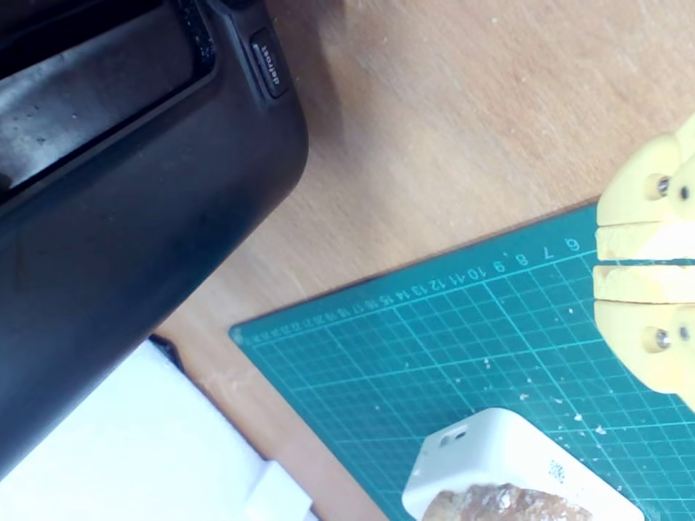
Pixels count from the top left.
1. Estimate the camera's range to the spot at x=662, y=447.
347 mm
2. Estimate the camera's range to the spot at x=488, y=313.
346 mm
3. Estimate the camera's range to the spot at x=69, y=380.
179 mm
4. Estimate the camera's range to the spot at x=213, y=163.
223 mm
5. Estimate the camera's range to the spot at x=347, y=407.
481 mm
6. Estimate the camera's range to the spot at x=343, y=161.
328 mm
